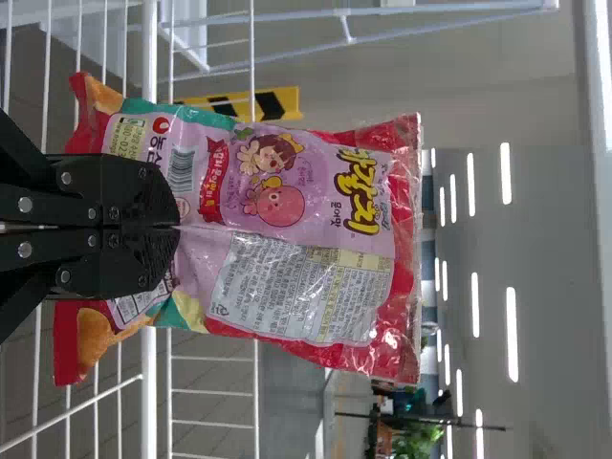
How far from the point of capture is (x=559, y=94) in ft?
4.18

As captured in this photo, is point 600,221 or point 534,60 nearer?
point 600,221

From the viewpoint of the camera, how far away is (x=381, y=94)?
4.293 feet

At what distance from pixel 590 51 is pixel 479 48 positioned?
113.5 cm

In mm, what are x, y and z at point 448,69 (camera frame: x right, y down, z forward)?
(476, -523, 1246)

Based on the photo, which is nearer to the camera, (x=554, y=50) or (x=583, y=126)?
(x=583, y=126)

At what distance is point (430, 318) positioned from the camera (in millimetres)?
11367

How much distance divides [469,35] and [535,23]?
0.641 ft

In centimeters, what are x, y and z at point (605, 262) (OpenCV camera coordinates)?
(19.9, 2.4, 24.7)

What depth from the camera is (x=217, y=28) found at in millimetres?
1458

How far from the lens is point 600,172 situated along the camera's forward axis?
250 millimetres

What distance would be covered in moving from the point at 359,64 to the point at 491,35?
1.419 feet

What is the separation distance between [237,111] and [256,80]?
13.6 centimetres

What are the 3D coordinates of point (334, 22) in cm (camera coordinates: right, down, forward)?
(10.5, -73.7, 135.0)

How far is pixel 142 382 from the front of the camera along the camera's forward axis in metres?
0.32

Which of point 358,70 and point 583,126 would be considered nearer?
point 583,126

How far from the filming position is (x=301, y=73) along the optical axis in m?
1.38

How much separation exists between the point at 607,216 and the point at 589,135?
2.24 inches

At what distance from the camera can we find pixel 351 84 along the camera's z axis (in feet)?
4.36

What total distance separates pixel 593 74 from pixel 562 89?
1.24 meters

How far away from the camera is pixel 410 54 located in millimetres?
1277
